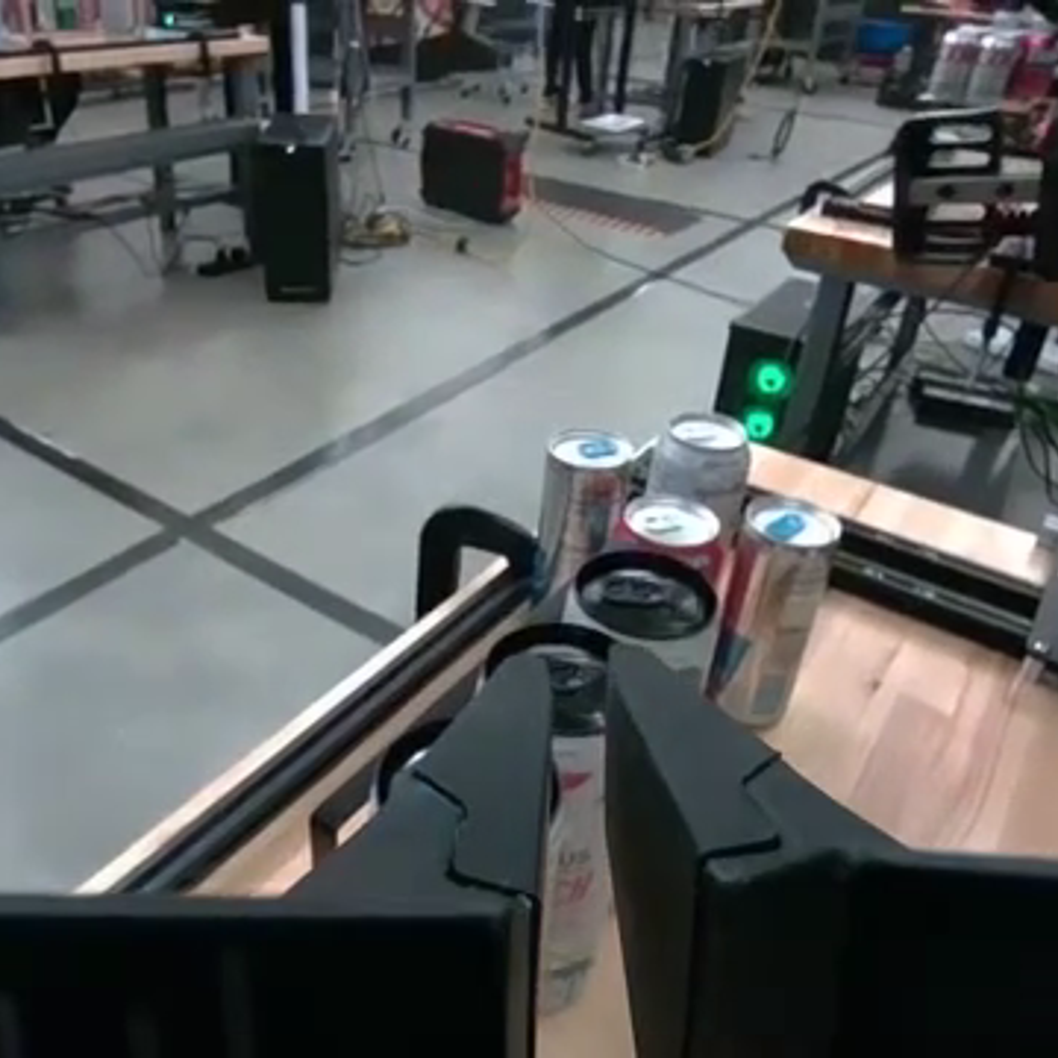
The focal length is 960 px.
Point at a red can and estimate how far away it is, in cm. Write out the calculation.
Pixel: (674, 527)
Opposite edges: (625, 508), (724, 554)
Size in pixels = sqrt((724 - 625)**2 + (554 - 508)**2) = 109 px
Real size ~ 6.2 cm
Depth = focal length * real size / size in pixels = 960 * 6.2 / 109 = 54.6 cm
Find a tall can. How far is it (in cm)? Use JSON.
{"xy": [589, 454], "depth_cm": 59.1}
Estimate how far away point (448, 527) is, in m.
0.703
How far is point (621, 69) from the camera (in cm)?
567.3
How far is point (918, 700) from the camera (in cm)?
61.6
